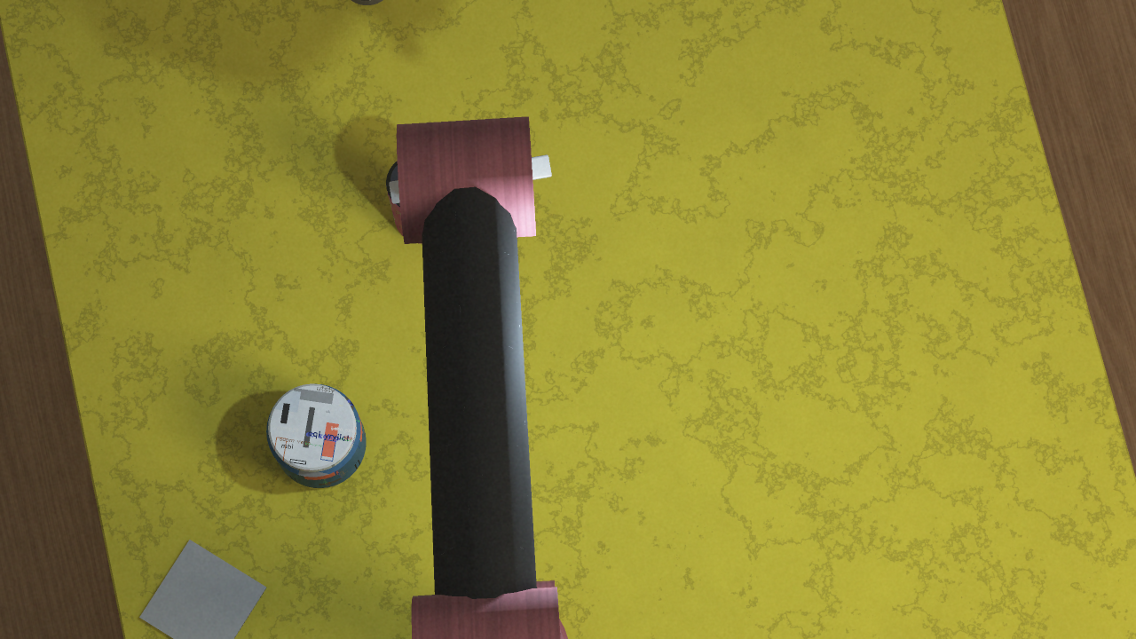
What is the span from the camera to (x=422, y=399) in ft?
8.51

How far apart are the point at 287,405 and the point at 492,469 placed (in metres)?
0.62

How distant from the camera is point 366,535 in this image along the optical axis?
8.427 ft

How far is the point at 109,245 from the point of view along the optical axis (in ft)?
8.62

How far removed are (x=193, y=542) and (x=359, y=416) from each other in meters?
0.19

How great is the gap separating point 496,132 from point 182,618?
2.376 feet

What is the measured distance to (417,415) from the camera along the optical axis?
102.05 inches

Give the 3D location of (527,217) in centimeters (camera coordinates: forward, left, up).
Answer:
(203.6, 3.0, 7.5)

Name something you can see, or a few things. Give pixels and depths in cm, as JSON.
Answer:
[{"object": "jar", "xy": [316, 436], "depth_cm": 249.2}]

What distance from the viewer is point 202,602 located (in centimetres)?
255.2

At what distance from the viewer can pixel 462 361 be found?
1.95m

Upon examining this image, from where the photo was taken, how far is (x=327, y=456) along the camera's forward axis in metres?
2.49

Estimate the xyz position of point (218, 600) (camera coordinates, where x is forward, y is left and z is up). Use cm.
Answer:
(255.2, 32.2, -25.9)

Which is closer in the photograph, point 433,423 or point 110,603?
point 433,423

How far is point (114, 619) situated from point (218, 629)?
2.410ft

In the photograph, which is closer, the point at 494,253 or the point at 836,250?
the point at 494,253

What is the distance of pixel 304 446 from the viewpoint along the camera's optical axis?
2490 mm

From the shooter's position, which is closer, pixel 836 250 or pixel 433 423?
pixel 433 423
